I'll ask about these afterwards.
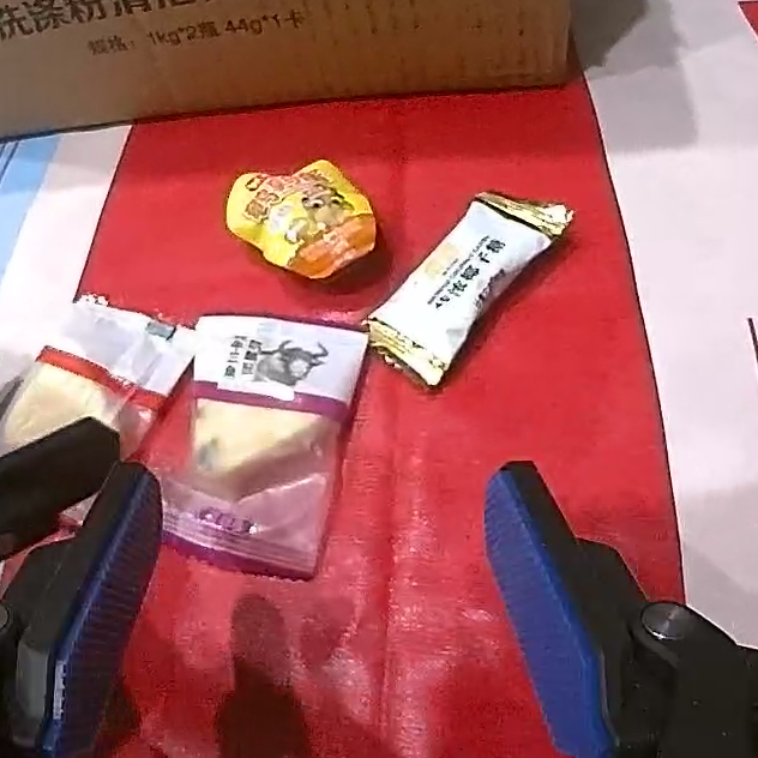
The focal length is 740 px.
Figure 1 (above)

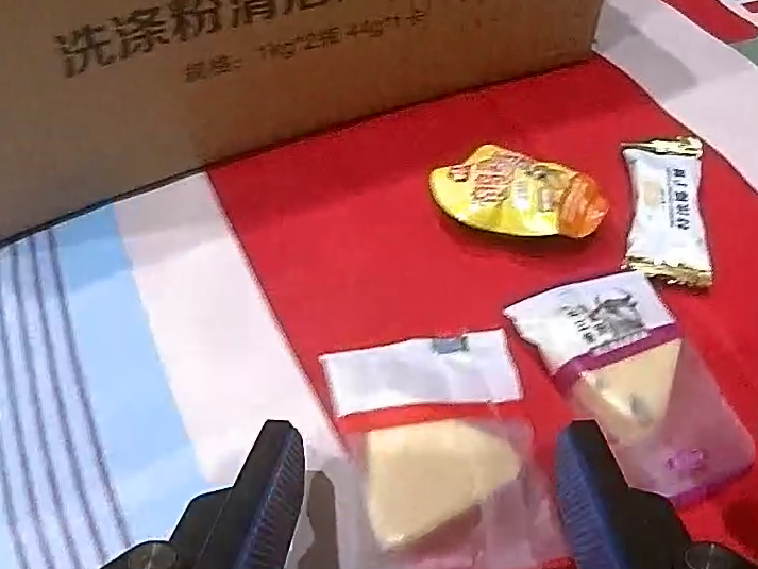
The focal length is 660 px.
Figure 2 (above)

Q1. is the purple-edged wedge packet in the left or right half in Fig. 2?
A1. Right.

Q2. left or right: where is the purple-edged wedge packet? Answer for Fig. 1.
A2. Left.

